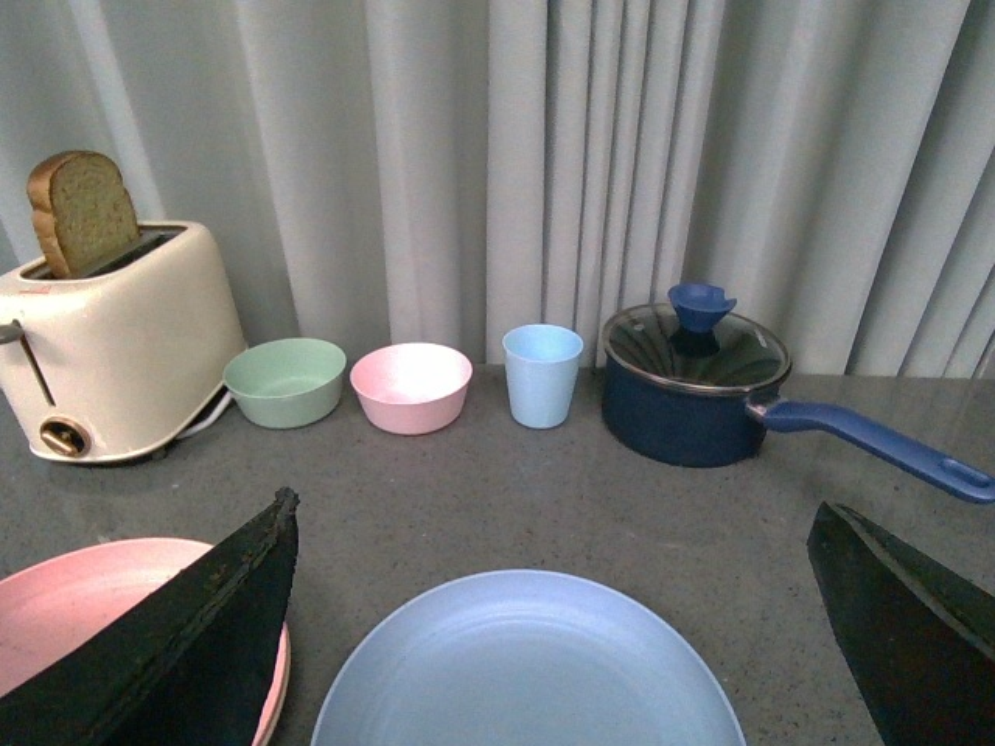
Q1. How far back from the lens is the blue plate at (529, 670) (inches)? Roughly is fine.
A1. Depth: 15 in.

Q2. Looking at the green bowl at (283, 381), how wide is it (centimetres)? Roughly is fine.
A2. 11 cm or so.

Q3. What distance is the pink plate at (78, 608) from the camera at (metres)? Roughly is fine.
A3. Roughly 0.40 m from the viewpoint.

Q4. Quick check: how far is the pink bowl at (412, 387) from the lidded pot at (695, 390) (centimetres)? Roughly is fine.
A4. It comes to 29 cm.

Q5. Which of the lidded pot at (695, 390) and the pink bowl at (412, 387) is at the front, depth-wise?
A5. The nearer one is the lidded pot.

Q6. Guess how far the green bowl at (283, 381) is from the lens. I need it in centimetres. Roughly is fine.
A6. I'd estimate 65 cm.

